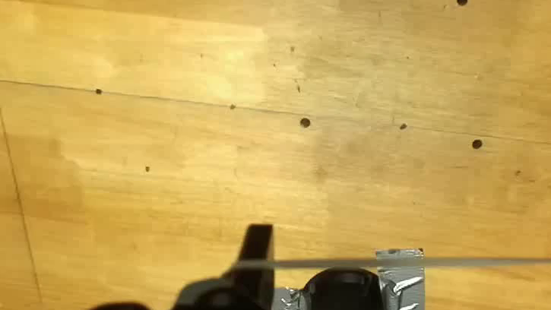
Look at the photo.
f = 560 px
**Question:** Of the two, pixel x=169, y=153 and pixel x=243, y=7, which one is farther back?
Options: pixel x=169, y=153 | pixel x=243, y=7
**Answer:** pixel x=169, y=153

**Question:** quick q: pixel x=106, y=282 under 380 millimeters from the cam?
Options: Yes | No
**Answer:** No

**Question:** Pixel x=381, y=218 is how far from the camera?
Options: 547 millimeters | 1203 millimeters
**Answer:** 547 millimeters

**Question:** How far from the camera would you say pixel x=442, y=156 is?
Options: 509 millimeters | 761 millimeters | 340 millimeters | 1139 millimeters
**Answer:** 509 millimeters

